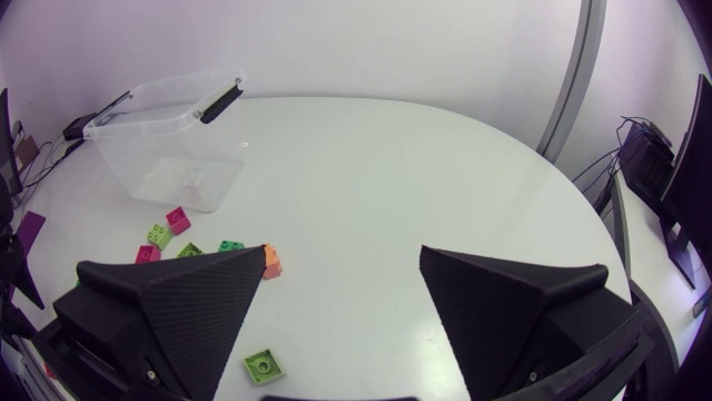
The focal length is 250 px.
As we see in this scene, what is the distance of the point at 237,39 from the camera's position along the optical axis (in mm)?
587

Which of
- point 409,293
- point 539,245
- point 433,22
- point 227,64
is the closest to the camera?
point 409,293

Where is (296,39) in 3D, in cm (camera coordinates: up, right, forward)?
(40.4, -13.5, 59.9)

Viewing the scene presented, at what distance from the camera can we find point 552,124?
0.497 m

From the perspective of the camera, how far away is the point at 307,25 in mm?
570

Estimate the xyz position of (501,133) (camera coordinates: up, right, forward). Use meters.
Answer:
(0.153, 0.436, 0.605)

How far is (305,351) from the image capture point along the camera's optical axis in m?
0.226

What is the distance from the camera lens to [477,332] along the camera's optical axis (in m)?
0.058

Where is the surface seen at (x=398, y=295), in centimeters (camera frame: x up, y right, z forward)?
(-13.0, 6.3, 28.0)

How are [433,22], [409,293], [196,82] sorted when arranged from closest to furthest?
[409,293]
[196,82]
[433,22]

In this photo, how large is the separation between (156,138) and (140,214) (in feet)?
0.649

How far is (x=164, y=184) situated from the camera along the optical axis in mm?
327

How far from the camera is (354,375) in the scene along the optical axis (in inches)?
8.17

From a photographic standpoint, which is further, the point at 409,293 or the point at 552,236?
the point at 552,236

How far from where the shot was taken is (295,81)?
2.253 feet

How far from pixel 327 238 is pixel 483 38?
68.8 cm

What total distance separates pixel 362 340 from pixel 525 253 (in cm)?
28.3

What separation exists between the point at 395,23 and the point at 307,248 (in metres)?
0.594

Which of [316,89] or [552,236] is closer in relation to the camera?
[552,236]

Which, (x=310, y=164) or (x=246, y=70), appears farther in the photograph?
(x=246, y=70)

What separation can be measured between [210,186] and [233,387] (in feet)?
0.909

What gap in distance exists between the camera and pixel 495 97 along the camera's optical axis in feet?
2.236

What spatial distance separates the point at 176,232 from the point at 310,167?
0.259 m
